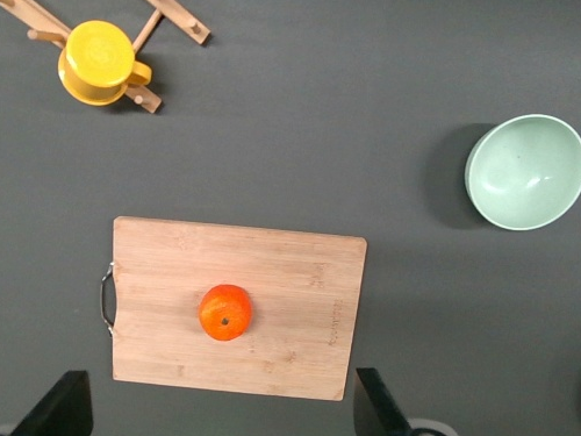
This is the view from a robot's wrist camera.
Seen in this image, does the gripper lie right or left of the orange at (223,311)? right
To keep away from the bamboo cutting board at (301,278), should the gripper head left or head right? left
